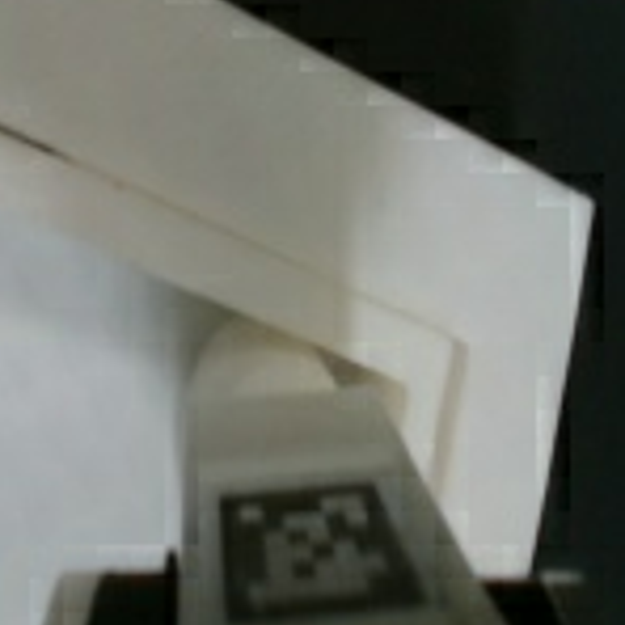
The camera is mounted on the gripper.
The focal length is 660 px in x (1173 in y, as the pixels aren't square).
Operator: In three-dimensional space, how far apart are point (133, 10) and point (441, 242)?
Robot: I'd say 5.8 cm.
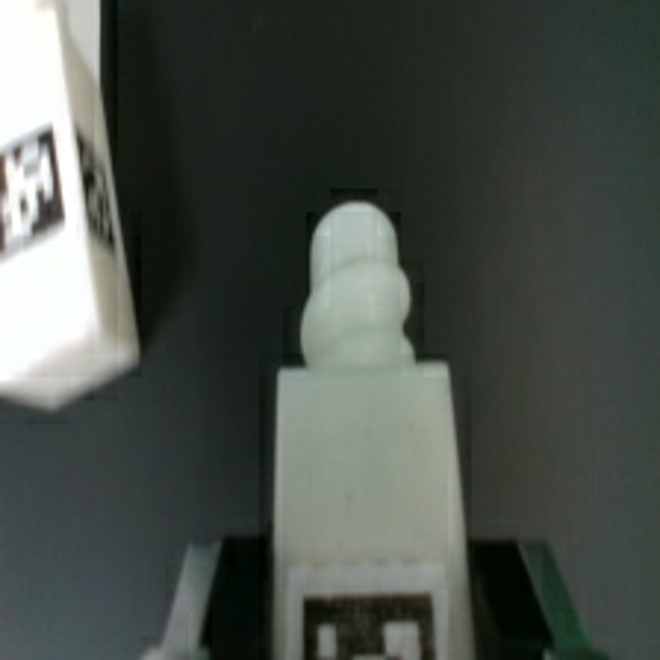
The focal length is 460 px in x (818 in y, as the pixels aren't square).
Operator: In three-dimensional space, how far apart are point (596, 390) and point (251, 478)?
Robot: I'd say 12.2 cm.
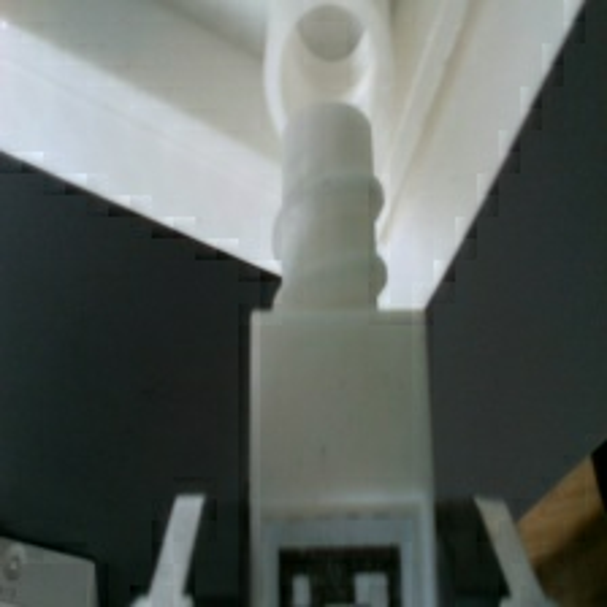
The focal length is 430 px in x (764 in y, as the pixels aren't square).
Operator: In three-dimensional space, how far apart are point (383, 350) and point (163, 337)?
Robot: I'd say 15.6 cm.
